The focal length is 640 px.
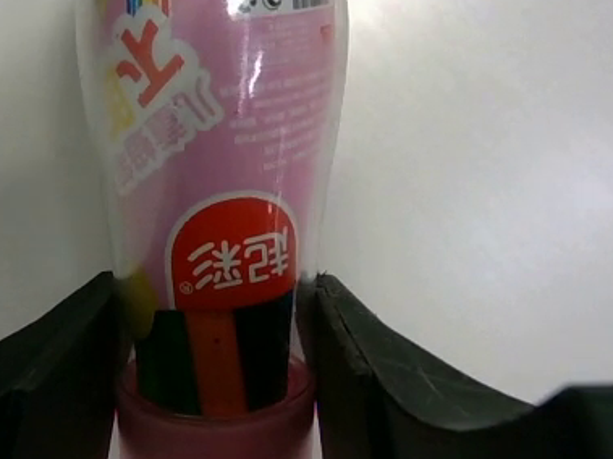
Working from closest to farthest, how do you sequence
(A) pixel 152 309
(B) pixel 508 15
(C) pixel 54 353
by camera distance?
(C) pixel 54 353
(A) pixel 152 309
(B) pixel 508 15

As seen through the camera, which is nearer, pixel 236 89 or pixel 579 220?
pixel 236 89

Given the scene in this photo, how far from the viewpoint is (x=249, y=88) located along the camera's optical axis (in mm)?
102

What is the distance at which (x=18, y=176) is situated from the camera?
0.466 ft

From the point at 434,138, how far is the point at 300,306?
0.057m

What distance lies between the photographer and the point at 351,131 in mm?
150

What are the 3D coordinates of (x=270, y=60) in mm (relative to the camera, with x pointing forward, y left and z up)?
(102, 6, 28)

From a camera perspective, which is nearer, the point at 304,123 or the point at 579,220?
the point at 304,123

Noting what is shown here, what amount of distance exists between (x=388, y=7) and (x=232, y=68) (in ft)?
0.194

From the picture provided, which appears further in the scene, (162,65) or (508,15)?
(508,15)

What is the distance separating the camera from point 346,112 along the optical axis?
0.489 feet

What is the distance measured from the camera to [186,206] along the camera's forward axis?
10.5cm

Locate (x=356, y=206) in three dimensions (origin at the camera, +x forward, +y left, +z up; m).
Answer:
(0.155, -0.012, 0.006)

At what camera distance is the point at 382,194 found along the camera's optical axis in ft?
0.510

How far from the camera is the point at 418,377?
8.7 cm

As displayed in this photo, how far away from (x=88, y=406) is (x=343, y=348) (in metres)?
0.047

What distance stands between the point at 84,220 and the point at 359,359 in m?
0.083

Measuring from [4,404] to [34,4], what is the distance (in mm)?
97

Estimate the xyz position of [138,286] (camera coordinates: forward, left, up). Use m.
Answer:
(0.114, 0.031, -0.010)

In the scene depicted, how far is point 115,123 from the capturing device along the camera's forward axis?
0.105m

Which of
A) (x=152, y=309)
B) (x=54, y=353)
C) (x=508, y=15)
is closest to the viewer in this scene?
(x=54, y=353)

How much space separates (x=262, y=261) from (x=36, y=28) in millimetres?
76

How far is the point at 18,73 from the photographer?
0.447 feet
